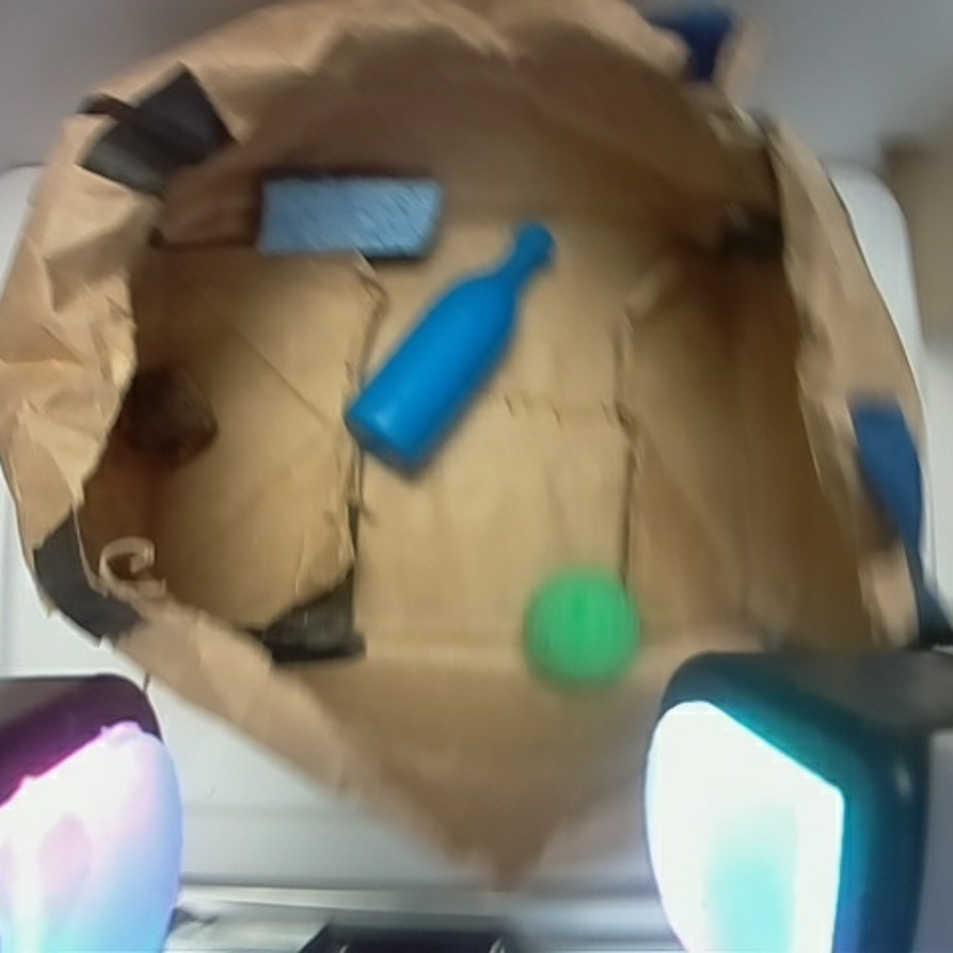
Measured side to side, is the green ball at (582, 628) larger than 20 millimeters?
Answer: yes
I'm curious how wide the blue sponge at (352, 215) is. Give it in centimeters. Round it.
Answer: 3 centimeters
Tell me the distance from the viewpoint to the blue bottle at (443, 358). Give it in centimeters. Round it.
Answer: 24 centimeters
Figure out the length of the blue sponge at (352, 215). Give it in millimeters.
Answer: 70 millimeters
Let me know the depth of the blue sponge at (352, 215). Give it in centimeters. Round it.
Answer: 26 centimeters
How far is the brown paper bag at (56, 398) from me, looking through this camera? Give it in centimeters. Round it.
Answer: 16 centimeters
